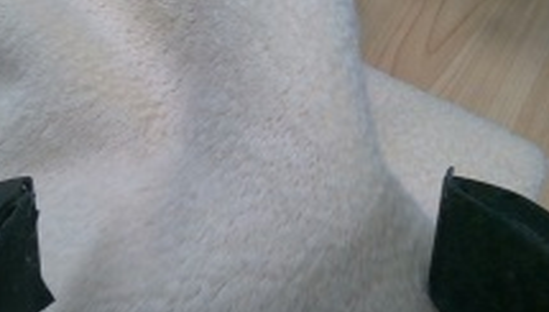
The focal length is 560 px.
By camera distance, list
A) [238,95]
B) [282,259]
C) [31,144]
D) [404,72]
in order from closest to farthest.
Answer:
[282,259], [238,95], [31,144], [404,72]

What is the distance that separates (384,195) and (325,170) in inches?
0.47

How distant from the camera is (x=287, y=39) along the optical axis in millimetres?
145

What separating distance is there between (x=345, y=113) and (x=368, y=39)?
0.158m

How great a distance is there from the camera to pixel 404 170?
0.557 ft

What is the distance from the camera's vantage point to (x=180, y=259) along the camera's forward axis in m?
0.122

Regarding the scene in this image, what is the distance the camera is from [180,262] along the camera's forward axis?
12.1 centimetres

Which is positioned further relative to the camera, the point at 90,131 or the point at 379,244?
the point at 90,131

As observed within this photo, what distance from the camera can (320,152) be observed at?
0.115m

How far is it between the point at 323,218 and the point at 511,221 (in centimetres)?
3.3

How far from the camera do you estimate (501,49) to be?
28.1cm

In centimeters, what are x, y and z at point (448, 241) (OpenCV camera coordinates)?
(2.9, 1.5, 10.0)

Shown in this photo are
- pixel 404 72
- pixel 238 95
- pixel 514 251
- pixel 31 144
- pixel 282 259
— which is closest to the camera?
pixel 514 251

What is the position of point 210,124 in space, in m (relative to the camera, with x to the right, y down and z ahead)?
(-0.016, -0.008, 0.137)

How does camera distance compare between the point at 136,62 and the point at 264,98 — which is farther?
the point at 136,62

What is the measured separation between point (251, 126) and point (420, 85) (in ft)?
0.465

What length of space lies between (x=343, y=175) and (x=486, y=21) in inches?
8.19

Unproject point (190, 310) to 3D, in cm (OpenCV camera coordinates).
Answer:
(-1.8, 3.2, 11.4)

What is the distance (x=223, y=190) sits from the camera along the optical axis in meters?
0.135

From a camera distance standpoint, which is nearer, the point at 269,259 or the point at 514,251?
the point at 514,251

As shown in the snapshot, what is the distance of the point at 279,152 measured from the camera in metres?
0.127

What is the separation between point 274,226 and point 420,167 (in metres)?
0.075

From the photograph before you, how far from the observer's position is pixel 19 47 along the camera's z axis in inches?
6.30
